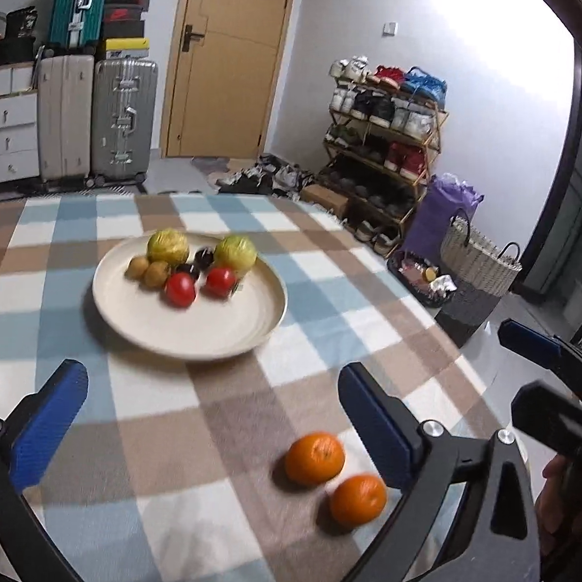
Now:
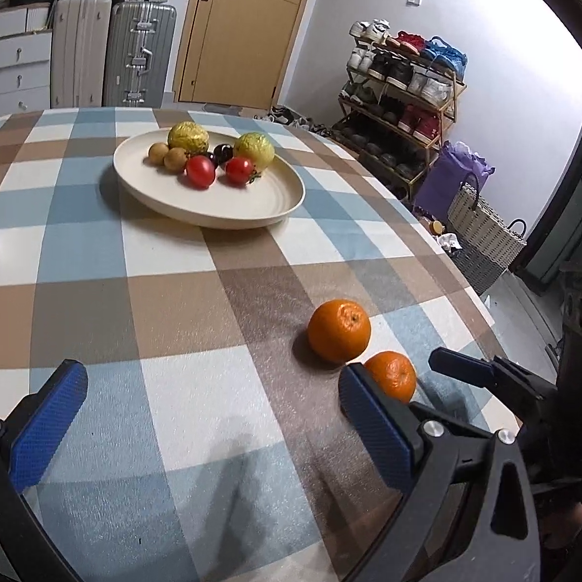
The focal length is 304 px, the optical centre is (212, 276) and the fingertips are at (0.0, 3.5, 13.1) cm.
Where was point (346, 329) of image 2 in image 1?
[320, 465]
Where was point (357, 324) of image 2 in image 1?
[330, 459]
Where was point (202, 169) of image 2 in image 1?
[182, 289]
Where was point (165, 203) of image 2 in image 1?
[147, 343]
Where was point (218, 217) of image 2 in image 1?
[200, 353]
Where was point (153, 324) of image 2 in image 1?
[145, 468]
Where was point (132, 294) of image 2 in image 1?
[123, 438]
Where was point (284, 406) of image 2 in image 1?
[264, 530]
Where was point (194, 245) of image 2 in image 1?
[178, 380]
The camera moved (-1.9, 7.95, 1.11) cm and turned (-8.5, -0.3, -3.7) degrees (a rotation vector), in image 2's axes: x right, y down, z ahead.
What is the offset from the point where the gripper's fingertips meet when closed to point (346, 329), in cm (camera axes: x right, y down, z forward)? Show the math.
In image 1: (320, 465)
Lens distortion: too large to triangulate
Depth by eye: about 19.0 cm
Right of the camera: about 9.1 cm
Down from the camera: about 3.6 cm
From the fingertips = (right, down, depth) - fingertips = (9.1, 3.6, 19.0) - (0.0, 3.5, 13.1) = (9.1, 0.1, 5.9) cm
Is that point where the fingertips would close? no
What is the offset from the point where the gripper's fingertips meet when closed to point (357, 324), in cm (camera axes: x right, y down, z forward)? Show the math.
In image 1: (330, 459)
Lens distortion: too large to triangulate
Depth by eye: about 19.1 cm
Right of the camera: about 10.0 cm
Down from the camera: about 3.3 cm
From the fingertips = (right, down, depth) - fingertips = (10.0, 3.3, 19.1) - (0.0, 3.5, 13.1) = (10.0, -0.2, 6.0) cm
Is that point where the fingertips would close? no
